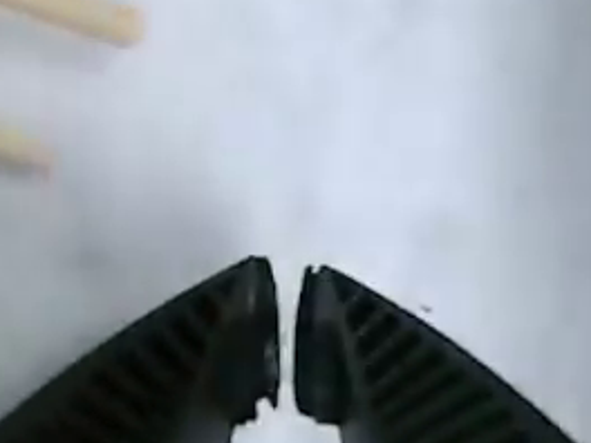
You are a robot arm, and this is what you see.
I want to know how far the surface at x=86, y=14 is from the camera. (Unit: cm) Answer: 14 centimetres
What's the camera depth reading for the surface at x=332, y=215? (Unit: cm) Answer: 15 centimetres
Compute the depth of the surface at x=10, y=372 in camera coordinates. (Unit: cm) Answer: 14 centimetres
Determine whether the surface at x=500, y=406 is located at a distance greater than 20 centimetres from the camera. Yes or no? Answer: no
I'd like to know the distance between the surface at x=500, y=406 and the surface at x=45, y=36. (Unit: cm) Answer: 8 centimetres
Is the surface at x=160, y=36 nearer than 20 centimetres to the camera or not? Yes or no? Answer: yes
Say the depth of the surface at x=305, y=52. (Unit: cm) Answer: 15 centimetres
